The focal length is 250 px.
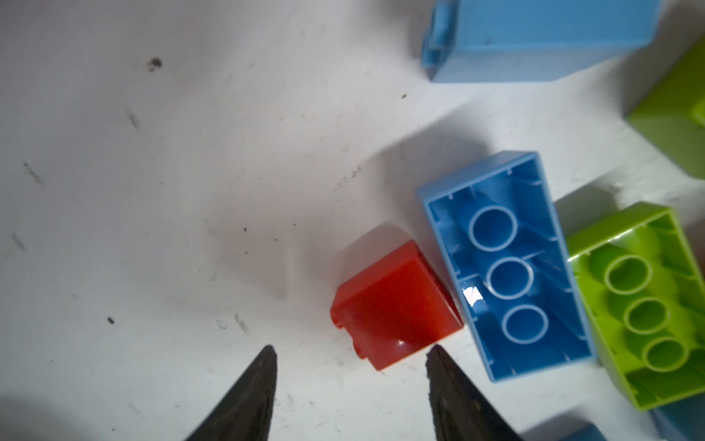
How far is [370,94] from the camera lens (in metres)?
0.088

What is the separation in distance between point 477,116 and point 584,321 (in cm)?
6.8

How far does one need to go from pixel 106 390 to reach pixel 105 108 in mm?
150

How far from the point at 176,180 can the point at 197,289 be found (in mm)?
49

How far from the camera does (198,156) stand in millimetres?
103

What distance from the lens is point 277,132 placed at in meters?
0.096

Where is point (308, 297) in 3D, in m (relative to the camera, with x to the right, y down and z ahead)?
(-0.019, 0.035, 0.112)

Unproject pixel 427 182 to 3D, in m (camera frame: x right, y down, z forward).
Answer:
(0.028, -0.011, 0.093)

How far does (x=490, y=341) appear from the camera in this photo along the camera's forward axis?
0.090 meters

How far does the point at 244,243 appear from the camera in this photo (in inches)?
4.32

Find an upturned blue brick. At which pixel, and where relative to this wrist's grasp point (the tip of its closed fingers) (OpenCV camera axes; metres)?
(503, 267), offset (0.051, -0.035, -0.013)

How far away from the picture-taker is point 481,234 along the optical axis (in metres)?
0.079

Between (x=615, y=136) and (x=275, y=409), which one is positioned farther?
(x=275, y=409)

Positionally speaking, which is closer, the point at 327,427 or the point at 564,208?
the point at 564,208

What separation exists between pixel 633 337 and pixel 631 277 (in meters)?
0.025

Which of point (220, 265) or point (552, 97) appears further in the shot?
point (220, 265)

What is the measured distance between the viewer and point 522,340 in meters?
0.081

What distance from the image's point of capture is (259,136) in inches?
3.83

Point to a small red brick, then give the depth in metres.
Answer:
(397,305), 0.093 metres
